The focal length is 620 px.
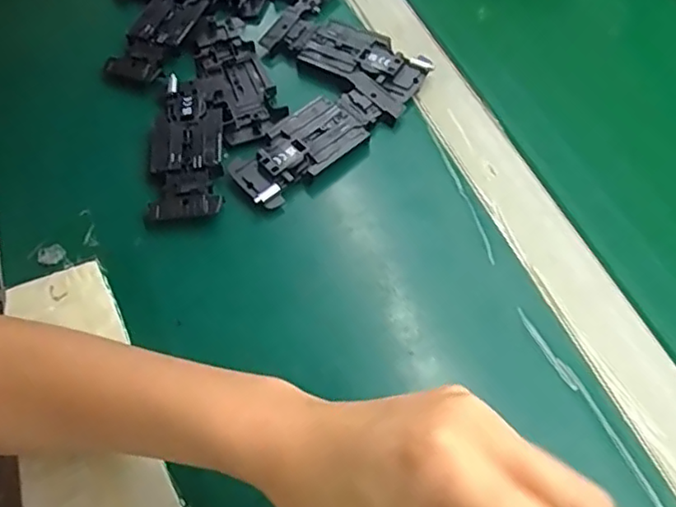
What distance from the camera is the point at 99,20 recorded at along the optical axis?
505 mm

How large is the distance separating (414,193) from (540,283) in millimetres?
94

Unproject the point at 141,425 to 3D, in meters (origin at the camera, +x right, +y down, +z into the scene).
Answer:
(-0.079, 0.069, 0.242)

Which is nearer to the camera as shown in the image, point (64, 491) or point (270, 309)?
point (64, 491)

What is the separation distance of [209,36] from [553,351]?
33.1 centimetres

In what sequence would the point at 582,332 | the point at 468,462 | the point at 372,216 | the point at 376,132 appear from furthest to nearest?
1. the point at 376,132
2. the point at 372,216
3. the point at 582,332
4. the point at 468,462

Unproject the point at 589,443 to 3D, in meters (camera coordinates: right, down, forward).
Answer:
(0.124, 0.095, 0.320)

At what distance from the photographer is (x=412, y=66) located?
452 mm

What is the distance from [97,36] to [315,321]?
32.2 cm

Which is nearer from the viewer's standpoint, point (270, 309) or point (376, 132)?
point (270, 309)

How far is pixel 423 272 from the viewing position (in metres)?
0.37

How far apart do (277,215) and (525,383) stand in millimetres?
175

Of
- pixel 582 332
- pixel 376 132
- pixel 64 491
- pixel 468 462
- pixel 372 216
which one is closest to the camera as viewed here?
pixel 468 462

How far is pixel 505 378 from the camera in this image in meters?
0.34

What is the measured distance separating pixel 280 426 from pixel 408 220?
202 millimetres

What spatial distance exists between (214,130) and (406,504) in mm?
295

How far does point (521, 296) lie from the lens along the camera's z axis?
36.4 cm

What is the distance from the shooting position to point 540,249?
38.1cm

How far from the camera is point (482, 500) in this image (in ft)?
0.57

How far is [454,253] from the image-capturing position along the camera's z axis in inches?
14.98

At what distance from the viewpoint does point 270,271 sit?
0.37 m

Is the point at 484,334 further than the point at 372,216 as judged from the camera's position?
No

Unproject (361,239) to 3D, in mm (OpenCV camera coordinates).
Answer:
(13, -9, 383)
